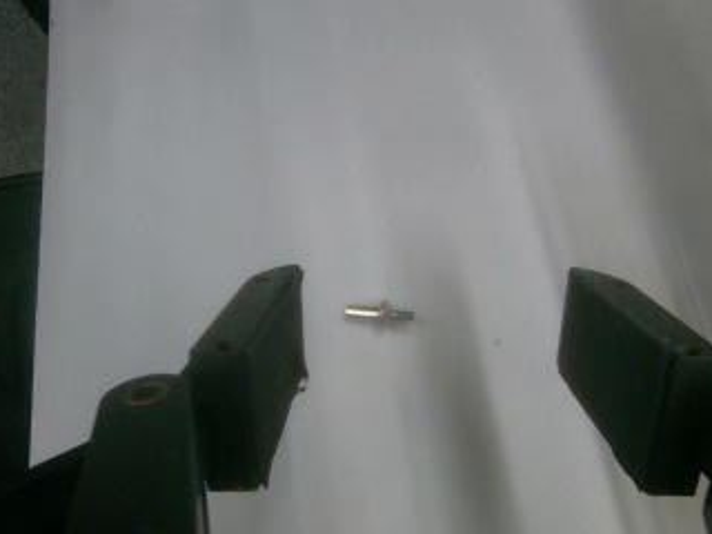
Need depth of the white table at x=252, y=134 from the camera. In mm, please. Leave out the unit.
177

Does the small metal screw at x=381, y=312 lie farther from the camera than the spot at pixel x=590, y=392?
yes

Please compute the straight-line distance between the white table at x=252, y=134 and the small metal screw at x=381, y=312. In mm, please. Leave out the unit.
81

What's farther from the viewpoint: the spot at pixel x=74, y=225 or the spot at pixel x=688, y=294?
spot at pixel x=74, y=225

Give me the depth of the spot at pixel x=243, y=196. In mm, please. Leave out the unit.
170

